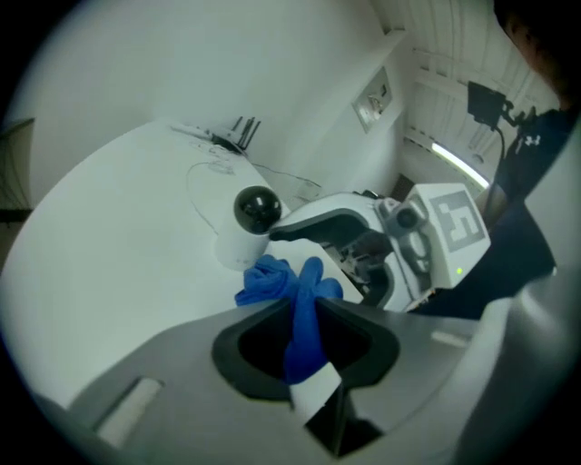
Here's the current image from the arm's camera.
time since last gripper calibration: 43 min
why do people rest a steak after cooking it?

Resting helps the meat hold on to its juices when it's cut.

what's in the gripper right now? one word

Cloth

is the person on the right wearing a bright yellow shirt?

No, the person's shirt is dark, not bright yellow.

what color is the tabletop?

The tabletop is white.

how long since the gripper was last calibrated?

It was last calibrated 43 minutes ago.

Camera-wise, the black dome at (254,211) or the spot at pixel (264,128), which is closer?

the black dome at (254,211)

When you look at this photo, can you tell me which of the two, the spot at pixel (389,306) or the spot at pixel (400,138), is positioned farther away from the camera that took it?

the spot at pixel (400,138)

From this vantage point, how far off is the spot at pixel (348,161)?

~136 centimetres

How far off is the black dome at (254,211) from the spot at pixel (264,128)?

~104 centimetres

